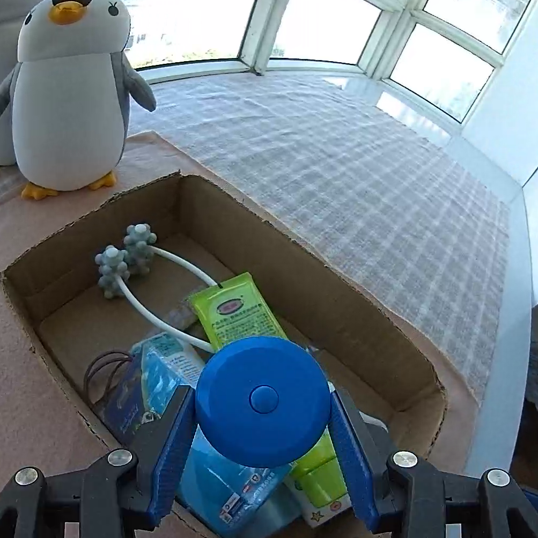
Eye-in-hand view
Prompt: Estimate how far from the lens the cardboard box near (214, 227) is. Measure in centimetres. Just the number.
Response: 26.1

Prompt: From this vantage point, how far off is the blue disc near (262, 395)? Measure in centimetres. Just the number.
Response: 11.3

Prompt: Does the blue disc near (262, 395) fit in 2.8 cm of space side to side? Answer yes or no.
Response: no

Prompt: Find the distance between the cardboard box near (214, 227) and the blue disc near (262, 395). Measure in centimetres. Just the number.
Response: 18.0

